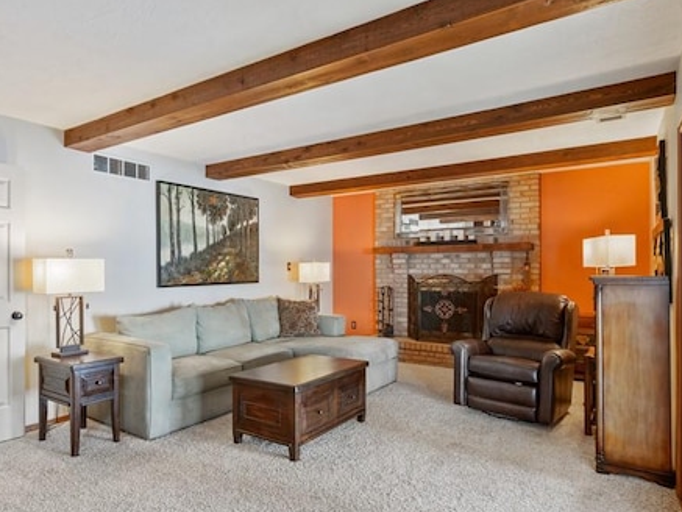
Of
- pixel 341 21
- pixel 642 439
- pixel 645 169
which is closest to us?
pixel 341 21

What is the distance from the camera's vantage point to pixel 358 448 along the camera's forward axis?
132 inches

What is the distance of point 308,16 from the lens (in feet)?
7.70

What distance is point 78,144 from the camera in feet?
12.5

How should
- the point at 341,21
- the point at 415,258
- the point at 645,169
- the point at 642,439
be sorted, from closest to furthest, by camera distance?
the point at 341,21, the point at 642,439, the point at 645,169, the point at 415,258

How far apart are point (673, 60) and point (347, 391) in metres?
2.90

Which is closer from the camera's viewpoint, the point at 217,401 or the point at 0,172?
the point at 0,172

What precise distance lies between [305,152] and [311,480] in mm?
3057

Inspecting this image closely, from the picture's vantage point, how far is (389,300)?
712cm

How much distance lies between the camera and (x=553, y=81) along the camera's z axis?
336 cm

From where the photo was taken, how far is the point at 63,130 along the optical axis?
3.87 m

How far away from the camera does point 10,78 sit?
2823 mm

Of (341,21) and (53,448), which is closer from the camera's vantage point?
(341,21)

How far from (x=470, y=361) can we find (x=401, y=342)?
7.79ft

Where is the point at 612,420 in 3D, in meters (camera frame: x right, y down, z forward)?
(1.59, 0.98, 3.09)

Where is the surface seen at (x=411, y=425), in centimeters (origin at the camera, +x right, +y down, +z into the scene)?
(53, 134, 390)

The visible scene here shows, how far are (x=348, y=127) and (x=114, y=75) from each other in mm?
1945

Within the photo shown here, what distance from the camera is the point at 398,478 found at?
2902mm

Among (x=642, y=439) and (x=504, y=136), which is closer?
(x=642, y=439)

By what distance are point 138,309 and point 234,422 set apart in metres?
1.75

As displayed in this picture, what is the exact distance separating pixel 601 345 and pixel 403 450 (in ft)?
4.56

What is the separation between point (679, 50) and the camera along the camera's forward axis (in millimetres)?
3015

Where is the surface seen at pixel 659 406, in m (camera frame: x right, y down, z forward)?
(1.78, 0.86, 2.99)
